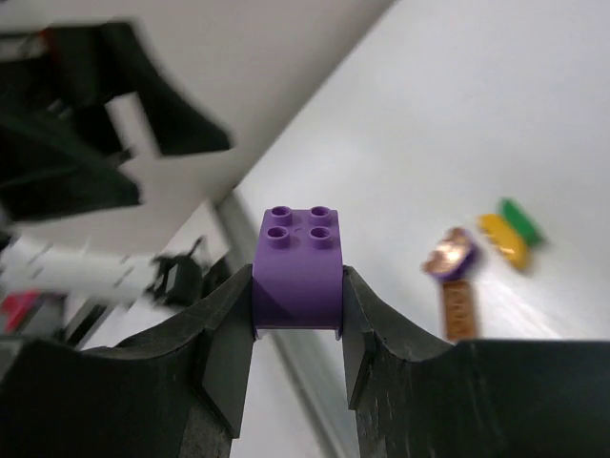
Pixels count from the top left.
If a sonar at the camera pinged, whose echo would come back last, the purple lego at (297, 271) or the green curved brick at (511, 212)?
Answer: the green curved brick
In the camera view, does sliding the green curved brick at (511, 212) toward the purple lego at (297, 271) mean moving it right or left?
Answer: left
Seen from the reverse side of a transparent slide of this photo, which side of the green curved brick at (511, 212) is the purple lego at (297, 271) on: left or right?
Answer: right
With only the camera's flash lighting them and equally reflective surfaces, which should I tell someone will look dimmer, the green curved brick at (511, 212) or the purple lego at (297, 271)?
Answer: the green curved brick
